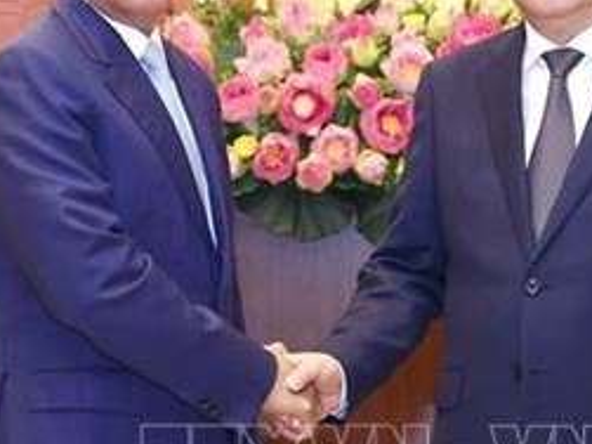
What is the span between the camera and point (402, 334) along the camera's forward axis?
2.81m

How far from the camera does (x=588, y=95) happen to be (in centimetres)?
260

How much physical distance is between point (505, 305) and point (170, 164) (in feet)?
1.47

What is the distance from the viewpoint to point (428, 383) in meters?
3.61

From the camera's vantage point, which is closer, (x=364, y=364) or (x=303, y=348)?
(x=364, y=364)

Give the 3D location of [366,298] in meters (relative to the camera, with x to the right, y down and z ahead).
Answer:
(0.10, 0.11, 2.84)

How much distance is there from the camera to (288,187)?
3604 mm

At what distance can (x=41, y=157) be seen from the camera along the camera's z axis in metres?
2.41

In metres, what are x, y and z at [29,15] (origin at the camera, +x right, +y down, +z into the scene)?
(-0.62, -0.48, 4.81)

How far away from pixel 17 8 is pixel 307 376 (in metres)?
2.32

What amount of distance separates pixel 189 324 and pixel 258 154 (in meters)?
1.10

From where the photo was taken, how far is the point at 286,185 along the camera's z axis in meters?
3.60

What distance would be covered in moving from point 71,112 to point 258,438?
51 centimetres

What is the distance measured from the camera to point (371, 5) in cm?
372

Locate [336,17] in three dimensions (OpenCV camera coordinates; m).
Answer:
(0.07, -0.37, 3.75)

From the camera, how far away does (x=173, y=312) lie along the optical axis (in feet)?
7.90

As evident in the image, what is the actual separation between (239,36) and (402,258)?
3.43 ft

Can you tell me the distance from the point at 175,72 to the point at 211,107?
0.08 metres

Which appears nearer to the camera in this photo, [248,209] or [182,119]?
[182,119]

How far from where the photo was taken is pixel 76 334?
2436 mm
